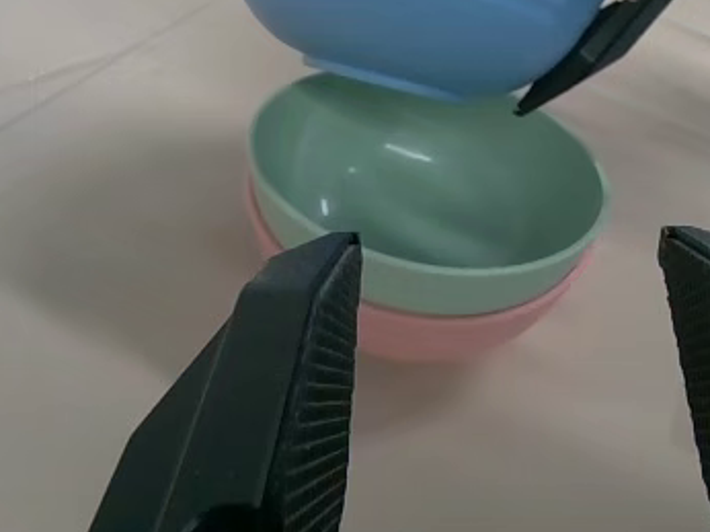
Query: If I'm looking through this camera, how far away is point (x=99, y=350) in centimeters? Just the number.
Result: 30.7
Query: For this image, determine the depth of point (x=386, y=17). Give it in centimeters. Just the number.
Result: 25.2
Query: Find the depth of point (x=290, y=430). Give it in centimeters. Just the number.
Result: 6.6
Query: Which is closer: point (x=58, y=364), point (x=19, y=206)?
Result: point (x=58, y=364)
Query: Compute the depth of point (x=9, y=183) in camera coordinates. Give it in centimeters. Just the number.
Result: 36.5
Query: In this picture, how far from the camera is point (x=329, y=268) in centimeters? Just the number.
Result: 8.8
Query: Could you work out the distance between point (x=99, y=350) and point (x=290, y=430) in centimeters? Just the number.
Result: 25.7
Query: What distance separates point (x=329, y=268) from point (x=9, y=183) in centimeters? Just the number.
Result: 31.5
